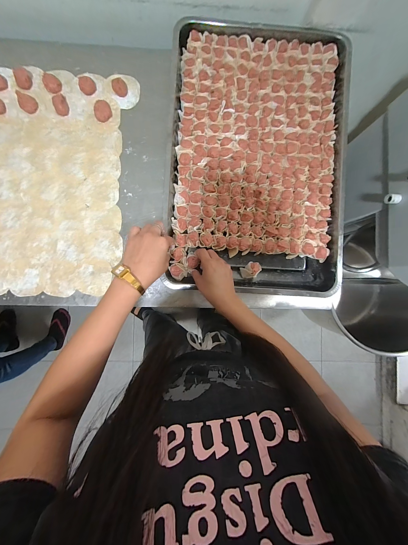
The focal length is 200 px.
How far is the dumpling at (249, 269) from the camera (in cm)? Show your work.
Endpoints: (239, 269), (261, 269)
True span ≈ 5.0 cm
Span in the image = 261 - 239 = 22 px
Depth = focal length · true span / span in the image = 200 · 5.0 / 22 = 45.5 cm
